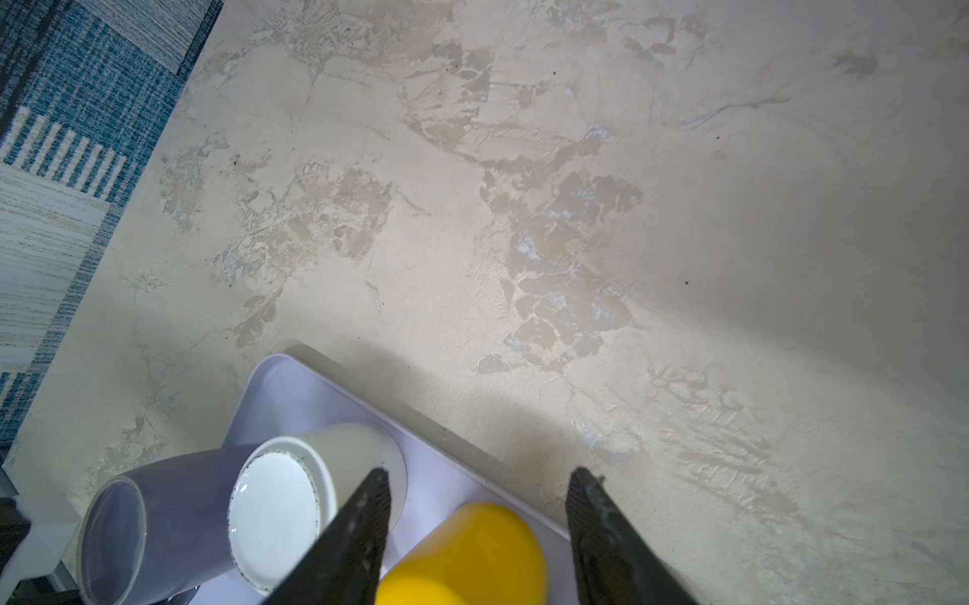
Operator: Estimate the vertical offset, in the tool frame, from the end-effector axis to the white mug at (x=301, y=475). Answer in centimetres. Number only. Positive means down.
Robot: 8.6
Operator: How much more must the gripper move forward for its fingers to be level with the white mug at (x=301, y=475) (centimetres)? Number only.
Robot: 7.2
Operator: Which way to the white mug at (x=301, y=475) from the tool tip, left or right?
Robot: left
